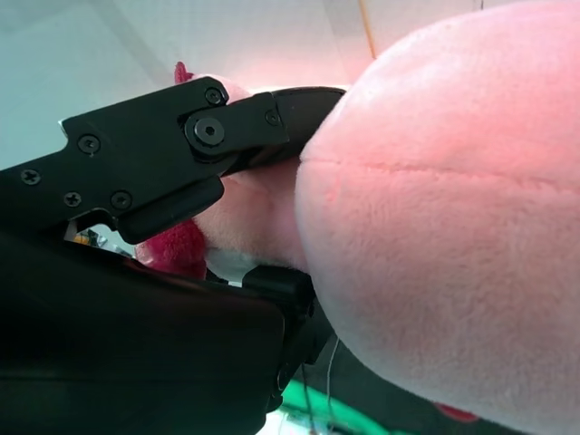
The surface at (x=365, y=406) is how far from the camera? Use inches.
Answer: The camera is 28.4in from the surface at (x=365, y=406).
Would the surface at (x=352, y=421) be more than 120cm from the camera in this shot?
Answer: No
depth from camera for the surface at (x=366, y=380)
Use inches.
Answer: Somewhere near 29.1in.
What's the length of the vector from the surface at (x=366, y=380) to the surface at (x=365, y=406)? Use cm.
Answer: Best guess: 5.0cm.
